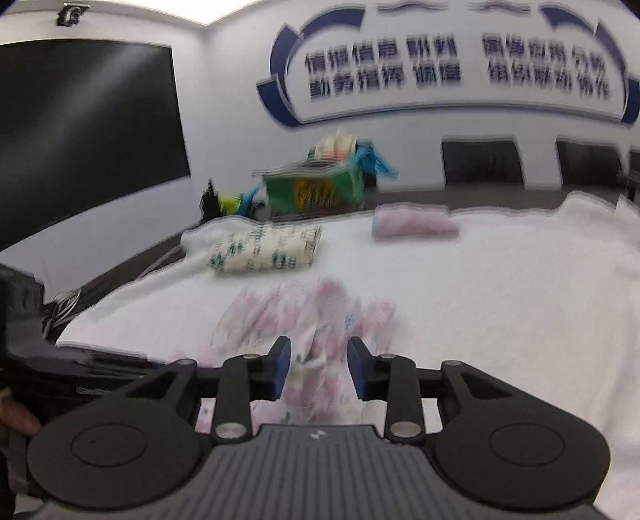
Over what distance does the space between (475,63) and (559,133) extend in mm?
1006

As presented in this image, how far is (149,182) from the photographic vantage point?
2216mm

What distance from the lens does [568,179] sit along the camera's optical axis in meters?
1.132

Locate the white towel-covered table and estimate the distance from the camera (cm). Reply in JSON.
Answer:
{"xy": [500, 300], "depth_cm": 30.4}

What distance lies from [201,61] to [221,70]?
0.889 feet

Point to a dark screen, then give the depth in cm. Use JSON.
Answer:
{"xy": [87, 132], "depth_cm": 156.0}

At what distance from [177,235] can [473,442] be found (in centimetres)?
111.9

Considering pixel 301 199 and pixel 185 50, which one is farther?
pixel 185 50

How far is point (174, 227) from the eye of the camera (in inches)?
99.97

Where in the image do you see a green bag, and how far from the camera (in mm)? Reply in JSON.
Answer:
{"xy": [316, 188], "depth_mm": 813}

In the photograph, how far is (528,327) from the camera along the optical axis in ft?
0.816

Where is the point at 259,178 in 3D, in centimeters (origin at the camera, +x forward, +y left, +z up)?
(305.8, 65.4, 100.7)

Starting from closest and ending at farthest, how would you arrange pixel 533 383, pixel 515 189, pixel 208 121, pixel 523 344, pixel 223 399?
pixel 223 399, pixel 533 383, pixel 523 344, pixel 515 189, pixel 208 121

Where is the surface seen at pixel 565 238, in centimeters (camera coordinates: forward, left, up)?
(40.9, -45.0, 6.2)

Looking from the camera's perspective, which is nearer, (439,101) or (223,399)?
(223,399)

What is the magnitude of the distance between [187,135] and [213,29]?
1.445 meters

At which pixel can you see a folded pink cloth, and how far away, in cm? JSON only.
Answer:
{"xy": [416, 224], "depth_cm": 53.4}

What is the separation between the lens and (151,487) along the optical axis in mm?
36

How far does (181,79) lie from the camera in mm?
2372

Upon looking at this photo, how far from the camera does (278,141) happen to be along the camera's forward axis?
285.0 centimetres

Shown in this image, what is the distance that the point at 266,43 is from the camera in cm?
240.2
